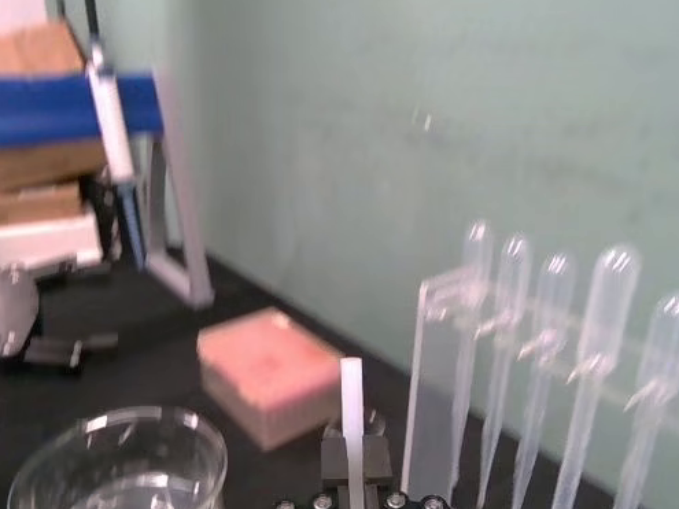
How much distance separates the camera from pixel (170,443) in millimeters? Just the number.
289
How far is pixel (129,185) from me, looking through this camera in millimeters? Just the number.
579
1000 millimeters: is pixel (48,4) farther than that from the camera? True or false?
True.
